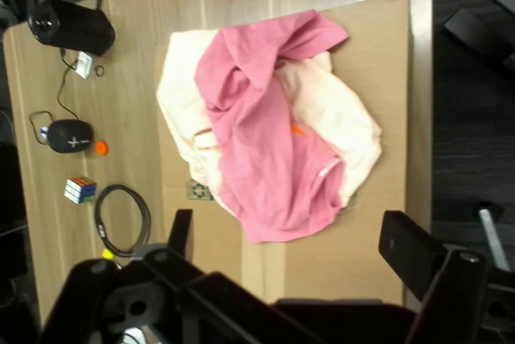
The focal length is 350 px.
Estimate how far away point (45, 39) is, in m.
0.828
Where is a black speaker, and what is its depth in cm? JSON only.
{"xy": [69, 136], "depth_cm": 95.2}
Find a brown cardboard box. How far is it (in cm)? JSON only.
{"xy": [335, 272], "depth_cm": 45.5}
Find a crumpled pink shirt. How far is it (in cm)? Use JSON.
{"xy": [263, 166], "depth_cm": 41.1}
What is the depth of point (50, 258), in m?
1.213
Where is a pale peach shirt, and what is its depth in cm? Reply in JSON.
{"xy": [337, 107], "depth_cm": 40.4}
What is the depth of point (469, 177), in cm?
119.5
